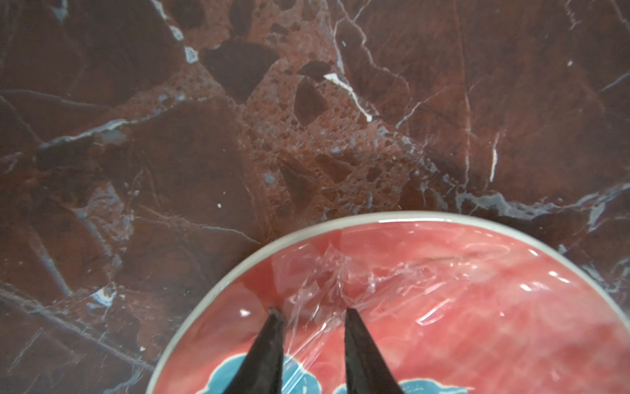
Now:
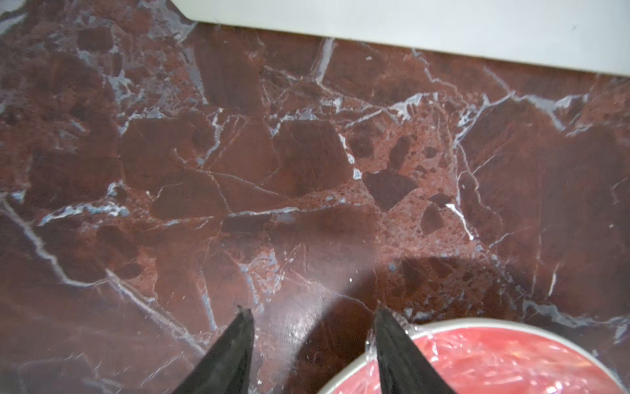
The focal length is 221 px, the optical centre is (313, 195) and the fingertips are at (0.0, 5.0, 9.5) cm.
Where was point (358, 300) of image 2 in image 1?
[235, 231]
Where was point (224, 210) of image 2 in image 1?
[32, 141]
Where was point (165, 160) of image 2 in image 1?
out of view
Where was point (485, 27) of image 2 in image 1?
out of view
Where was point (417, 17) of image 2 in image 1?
out of view
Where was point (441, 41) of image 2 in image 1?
out of view
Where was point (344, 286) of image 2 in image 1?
[213, 215]
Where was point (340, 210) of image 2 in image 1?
[181, 112]
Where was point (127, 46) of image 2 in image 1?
out of view
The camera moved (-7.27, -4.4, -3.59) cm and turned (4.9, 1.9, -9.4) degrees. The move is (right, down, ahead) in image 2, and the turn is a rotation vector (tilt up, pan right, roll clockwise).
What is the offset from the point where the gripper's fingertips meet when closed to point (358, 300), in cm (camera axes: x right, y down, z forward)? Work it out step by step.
Match in image 1: (235, 231)
Lens distortion: small
With the camera's turn undone = (235, 231) rotated by (-4.9, -1.9, 9.4) degrees = (219, 237)
Parallax in x = 219 - 358 = -139 px
Pixels from centre = 219 - 313 = -94 px
Depth = (focal length * move right - pixels from centre * move ahead) / parallax = (221 * (-7.27) - (-94) * (-3.59)) / (-139) = (-1606.67 - 337.46) / (-139) = -1944.13 / (-139) = 14.0 cm
Right of the camera ~ 2.8 cm
Down from the camera ~ 6.2 cm
Offset = (right, down, depth) - fingertips = (2.8, 6.2, 14.0) - (0.0, 5.0, 9.5) = (2.8, 1.2, 4.5) cm
Between the fingers? no
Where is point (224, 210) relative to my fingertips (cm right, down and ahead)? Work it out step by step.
Match in image 1: (32, 141)
Lens distortion: small
With the camera's turn undone = (32, 141) rotated by (-4.9, -1.9, 9.4) degrees = (31, 113)
Parallax in x = 31 - 224 = -193 px
Pixels from centre = 31 - 313 = -282 px
Depth = (focal length * move right - pixels from centre * move ahead) / parallax = (221 * (-7.27) - (-282) * (-3.59)) / (-193) = (-1606.67 - 1012.38) / (-193) = -2619.05 / (-193) = 13.6 cm
Right of the camera = (x - centre x) * depth / focal length = (224 - 313) * 13.6 / 221 = -5.5 cm
Down from the camera = (y - centre y) * depth / focal length = (210 - 195) * 13.6 / 221 = 0.9 cm
Offset = (right, down, depth) - fingertips = (-5.5, 0.9, 13.6) - (0.0, 5.0, 9.5) = (-5.5, -4.1, 4.1) cm
Between the fingers? no
